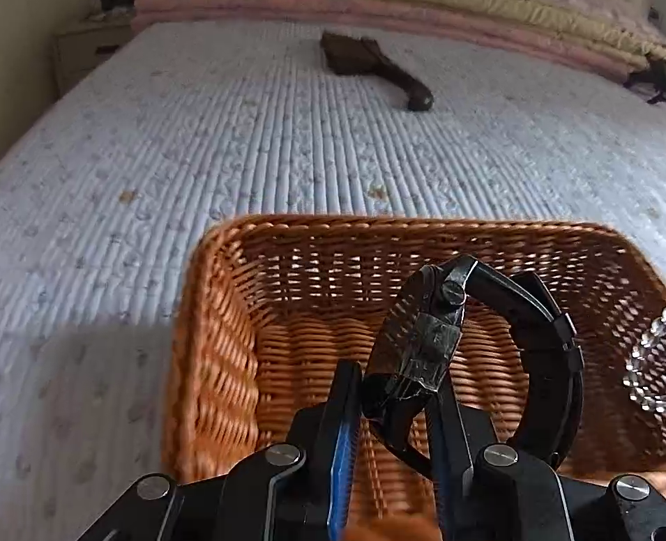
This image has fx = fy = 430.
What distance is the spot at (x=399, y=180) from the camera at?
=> Roughly 39.7 centimetres.
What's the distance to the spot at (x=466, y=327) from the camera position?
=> Depth: 25.9 centimetres.
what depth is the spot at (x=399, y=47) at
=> Roughly 76.8 centimetres from the viewpoint.
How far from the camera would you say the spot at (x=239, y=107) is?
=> The camera is 48.7 centimetres from the spot at (x=239, y=107).
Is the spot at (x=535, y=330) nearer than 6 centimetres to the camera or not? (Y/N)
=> N
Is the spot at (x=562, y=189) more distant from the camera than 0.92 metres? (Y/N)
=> N
